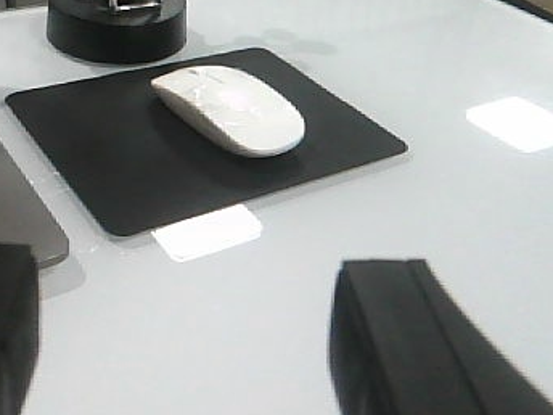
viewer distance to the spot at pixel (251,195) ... 17.4 inches.
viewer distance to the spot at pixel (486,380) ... 3.6 inches.
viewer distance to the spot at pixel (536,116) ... 22.5 inches.
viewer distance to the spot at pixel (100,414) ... 12.2 inches.
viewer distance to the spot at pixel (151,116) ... 19.5 inches.
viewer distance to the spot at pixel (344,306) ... 4.3 inches.
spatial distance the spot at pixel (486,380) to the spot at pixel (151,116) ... 16.7 inches.
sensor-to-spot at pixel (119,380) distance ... 12.8 inches.
